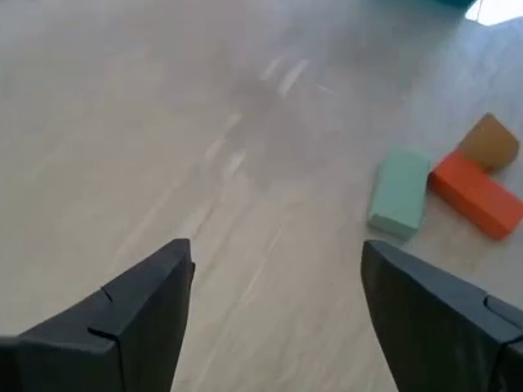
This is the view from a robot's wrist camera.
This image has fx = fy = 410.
Placing a thin print of this photo face down on a lightbox and looking down through the paper, which side would the teal block located at (401, 192) appear on: left or right?
Left.
If the teal block located at (401, 192) tows the tan block located at (488, 144) behind it, which way is the pair heading in the image, left or right?
Left.
